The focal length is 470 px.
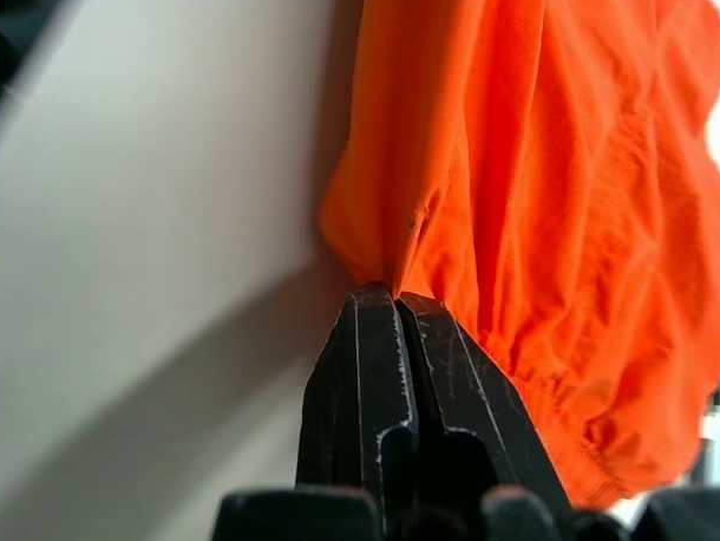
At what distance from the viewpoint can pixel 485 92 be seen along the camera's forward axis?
0.11 m

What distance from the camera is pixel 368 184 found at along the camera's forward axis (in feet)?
0.30

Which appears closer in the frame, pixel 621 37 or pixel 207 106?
pixel 207 106

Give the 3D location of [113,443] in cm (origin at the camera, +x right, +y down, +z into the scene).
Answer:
(-4.9, 3.5, 9.2)

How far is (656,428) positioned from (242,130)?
17.4 cm

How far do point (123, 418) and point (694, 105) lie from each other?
0.819ft

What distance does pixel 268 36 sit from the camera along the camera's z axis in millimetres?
105

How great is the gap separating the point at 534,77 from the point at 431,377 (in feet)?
0.28

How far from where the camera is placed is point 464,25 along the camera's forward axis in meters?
0.08

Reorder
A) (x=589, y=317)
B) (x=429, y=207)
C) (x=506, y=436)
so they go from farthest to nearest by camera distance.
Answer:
(x=589, y=317) → (x=429, y=207) → (x=506, y=436)

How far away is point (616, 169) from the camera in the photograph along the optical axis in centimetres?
16.6

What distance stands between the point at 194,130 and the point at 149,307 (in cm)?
3.7

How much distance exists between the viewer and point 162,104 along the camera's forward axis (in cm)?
9.1

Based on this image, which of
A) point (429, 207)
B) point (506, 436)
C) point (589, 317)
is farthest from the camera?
point (589, 317)

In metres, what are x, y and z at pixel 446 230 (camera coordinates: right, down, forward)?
(0.020, -0.009, 0.106)

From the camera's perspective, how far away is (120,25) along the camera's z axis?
8.6 cm

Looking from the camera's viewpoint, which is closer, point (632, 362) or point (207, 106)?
point (207, 106)

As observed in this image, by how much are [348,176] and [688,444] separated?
7.52 inches

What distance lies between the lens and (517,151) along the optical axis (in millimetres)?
117

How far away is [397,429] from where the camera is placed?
5.8cm

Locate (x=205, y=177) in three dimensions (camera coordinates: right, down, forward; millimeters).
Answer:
(-32, -19, 98)

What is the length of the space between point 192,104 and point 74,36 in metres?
0.02

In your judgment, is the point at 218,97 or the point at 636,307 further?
the point at 636,307
